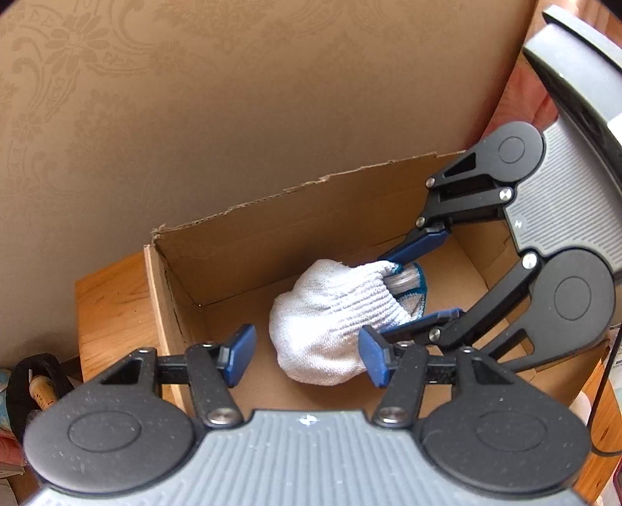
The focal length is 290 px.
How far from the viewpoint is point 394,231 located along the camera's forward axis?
0.945 feet

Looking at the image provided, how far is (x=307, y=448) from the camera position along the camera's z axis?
4.5 cm

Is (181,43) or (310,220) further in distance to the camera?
(181,43)

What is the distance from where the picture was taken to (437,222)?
6.96 inches

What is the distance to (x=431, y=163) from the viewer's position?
0.22m

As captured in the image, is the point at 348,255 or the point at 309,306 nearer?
the point at 309,306

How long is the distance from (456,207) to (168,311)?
0.18 meters

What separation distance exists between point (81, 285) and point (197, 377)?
11.58 inches

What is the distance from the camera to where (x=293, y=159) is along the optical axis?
49.9 cm

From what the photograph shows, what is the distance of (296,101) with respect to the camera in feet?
1.32

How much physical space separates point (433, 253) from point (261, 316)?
0.626 ft

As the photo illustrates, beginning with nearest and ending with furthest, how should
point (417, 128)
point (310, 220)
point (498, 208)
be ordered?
point (498, 208) < point (310, 220) < point (417, 128)

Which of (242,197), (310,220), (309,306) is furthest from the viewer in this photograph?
(242,197)

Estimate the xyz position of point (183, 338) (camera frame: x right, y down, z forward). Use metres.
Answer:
(-0.076, 0.047, 0.163)

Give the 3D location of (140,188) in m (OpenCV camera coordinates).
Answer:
(-0.256, -0.114, 0.384)

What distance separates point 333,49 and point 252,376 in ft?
1.44

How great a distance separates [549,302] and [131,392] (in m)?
0.16

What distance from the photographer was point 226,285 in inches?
9.45

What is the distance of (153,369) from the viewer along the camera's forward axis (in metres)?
0.08

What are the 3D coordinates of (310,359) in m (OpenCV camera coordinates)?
(0.002, 0.065, 0.186)

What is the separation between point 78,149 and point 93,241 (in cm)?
18.3

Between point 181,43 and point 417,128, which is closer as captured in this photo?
point 181,43

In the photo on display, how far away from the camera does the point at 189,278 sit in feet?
0.70
